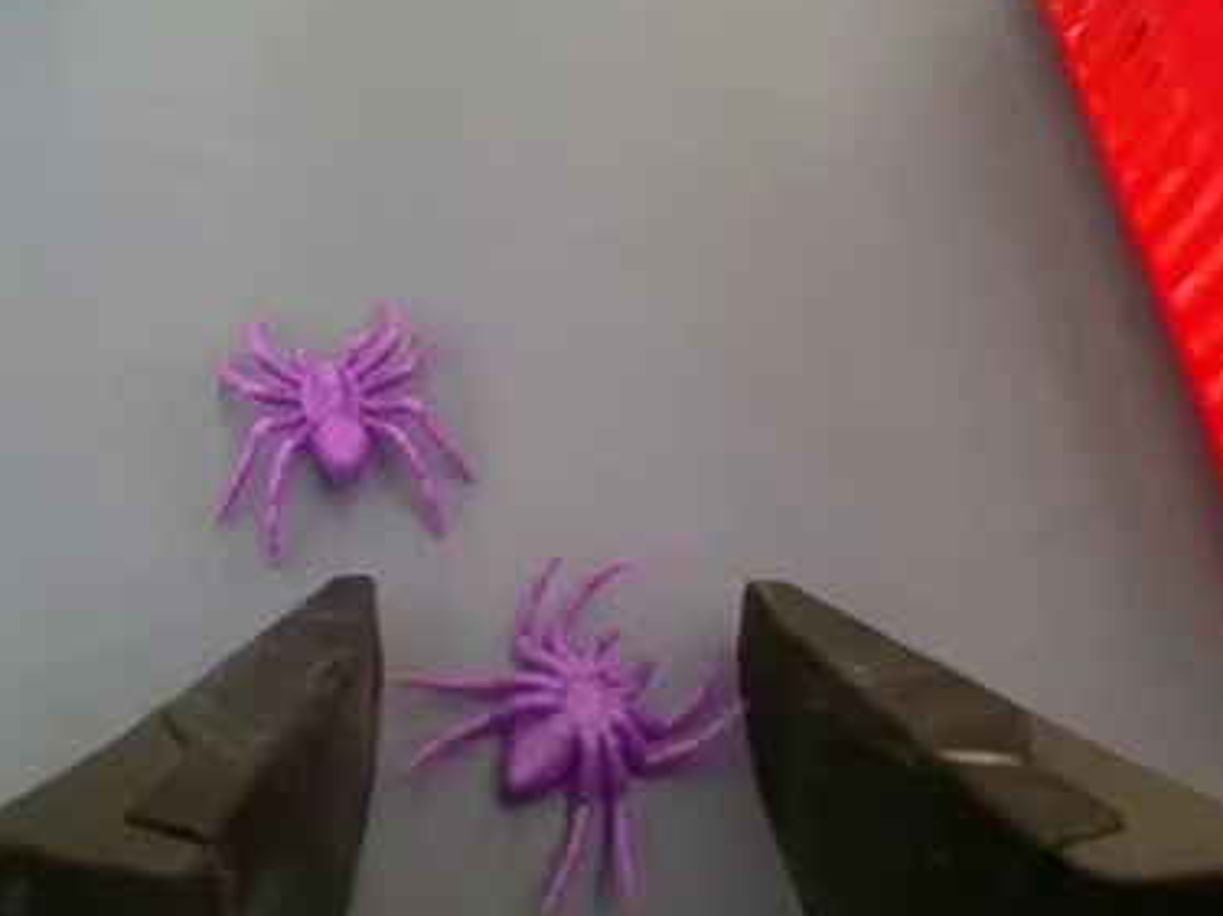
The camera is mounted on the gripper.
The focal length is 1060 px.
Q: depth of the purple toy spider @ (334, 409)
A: ~119 millimetres
